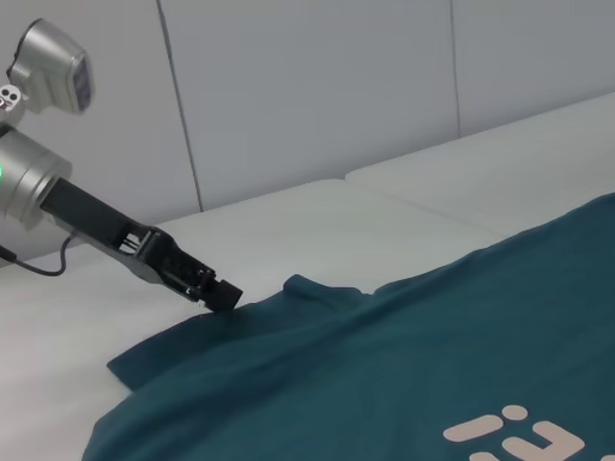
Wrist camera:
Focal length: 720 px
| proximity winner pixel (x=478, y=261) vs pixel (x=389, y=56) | pixel (x=478, y=261) |
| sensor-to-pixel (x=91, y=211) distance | 0.503 metres |
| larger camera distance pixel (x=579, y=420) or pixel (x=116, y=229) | pixel (x=116, y=229) |
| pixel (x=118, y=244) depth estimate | 0.505 metres |
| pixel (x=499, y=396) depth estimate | 0.424 metres |
